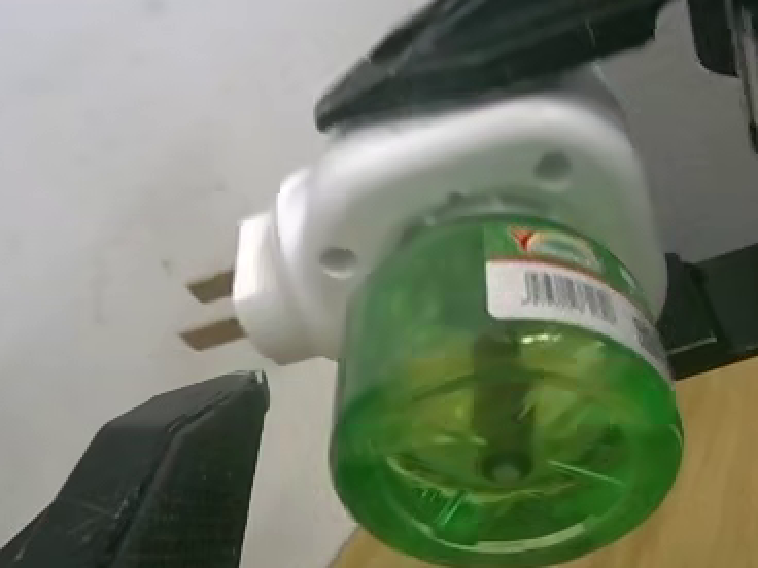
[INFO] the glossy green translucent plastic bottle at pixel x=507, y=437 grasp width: 4.1 cm
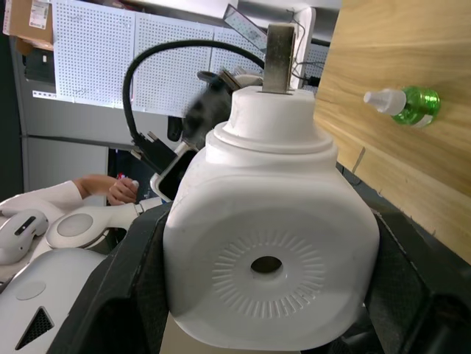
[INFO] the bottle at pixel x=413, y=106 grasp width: 4.0 cm
